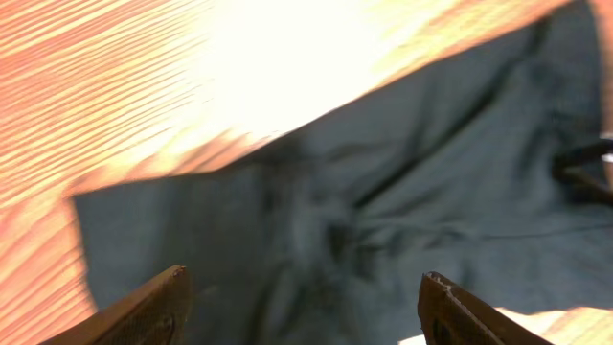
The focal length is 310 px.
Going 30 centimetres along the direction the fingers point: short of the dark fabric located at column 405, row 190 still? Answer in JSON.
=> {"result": false}
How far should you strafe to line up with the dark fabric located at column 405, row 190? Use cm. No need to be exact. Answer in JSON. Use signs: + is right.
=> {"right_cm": 8}
